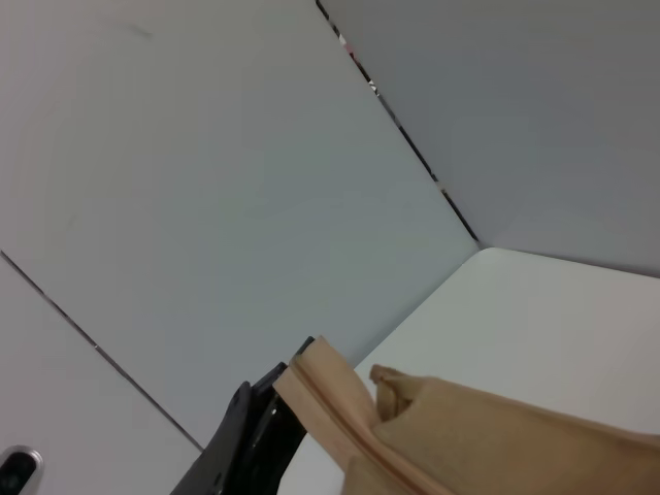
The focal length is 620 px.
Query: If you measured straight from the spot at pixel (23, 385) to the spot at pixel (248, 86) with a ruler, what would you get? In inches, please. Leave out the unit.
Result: 14.9
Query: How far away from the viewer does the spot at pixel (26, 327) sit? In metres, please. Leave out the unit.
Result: 0.625
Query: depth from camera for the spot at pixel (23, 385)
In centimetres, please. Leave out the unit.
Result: 63.2
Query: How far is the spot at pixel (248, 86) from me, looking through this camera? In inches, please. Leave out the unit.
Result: 25.8
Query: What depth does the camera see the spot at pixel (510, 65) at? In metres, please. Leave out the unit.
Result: 0.483
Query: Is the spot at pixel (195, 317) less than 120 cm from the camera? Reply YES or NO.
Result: YES
